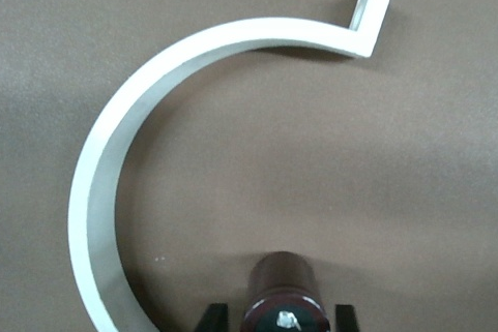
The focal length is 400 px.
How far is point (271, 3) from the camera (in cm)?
15.9
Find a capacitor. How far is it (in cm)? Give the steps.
Pixel: (285, 329)
Edges: (241, 326), (320, 301)
Apparent size = sqrt((320 - 241)^2 + (326 - 301)^2) = 83 px
Physical size ≈ 2.7 cm
Distance = focal length * physical size / apparent size = 400 * 2.7 / 83 = 13.0 cm
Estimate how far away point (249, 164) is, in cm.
16.8
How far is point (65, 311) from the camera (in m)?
0.172
